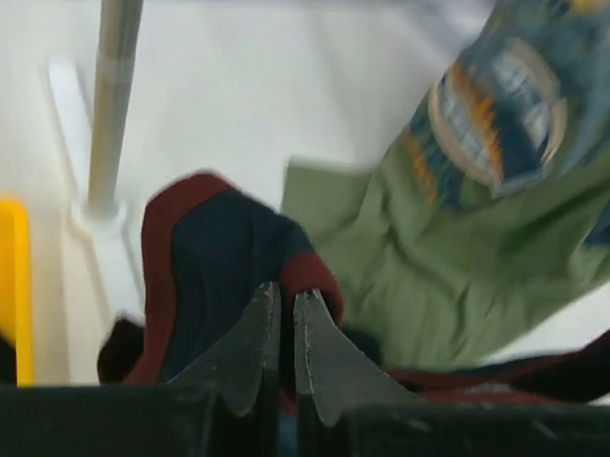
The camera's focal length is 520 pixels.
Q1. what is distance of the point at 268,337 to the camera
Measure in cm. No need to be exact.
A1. Around 10 cm.

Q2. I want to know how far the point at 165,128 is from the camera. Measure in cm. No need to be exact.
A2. Its depth is about 60 cm.

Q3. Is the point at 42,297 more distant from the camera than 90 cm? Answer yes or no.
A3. no

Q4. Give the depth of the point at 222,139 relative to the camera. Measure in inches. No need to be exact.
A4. About 25 in.

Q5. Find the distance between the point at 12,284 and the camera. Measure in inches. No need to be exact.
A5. 19 in, roughly.

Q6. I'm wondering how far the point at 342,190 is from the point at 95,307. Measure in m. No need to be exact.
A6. Approximately 0.32 m.

